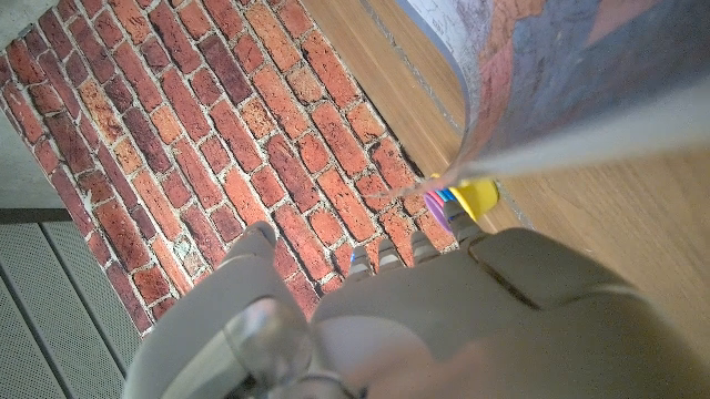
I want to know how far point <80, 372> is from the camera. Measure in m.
~1.082 m
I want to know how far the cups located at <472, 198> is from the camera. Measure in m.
~0.316 m
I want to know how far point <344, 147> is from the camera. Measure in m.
~0.587 m
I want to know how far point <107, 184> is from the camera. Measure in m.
~0.666 m
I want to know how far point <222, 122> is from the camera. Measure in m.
~0.620 m
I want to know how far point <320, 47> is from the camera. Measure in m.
~0.593 m
